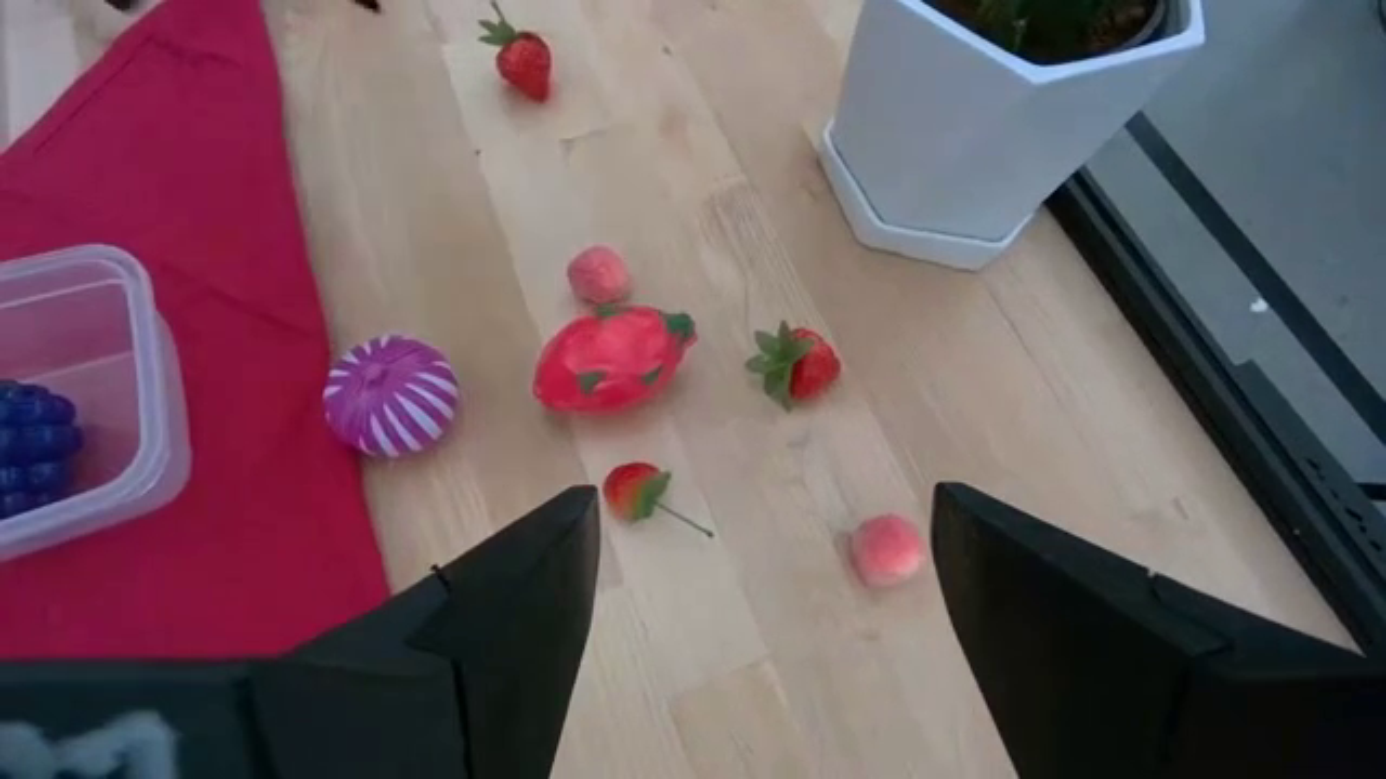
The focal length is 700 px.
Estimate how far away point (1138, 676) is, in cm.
6.2
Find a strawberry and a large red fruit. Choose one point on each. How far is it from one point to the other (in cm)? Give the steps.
Strawberry: pixel (795, 360), depth ≈ 32.7 cm
Large red fruit: pixel (613, 355), depth ≈ 30.6 cm
Difference in the image plane ≈ 8.2 cm
Depth difference = 32.7 - 30.6 = 2.1 cm
Total distance = √(difference in the image plane² + depth difference²) = √(8.2² + 2.1²) = 8.5 cm
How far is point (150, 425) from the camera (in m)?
0.27
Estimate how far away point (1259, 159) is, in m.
1.59
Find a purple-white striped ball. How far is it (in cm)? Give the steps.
Position in the image: (393, 392)
Edges: (323, 395), (458, 395)
Size in the image = 458 - 323 = 135 px
True size ≈ 5.5 cm
Depth = focal length · true size / size in the image = 700 · 5.5 / 135 = 28.5 cm
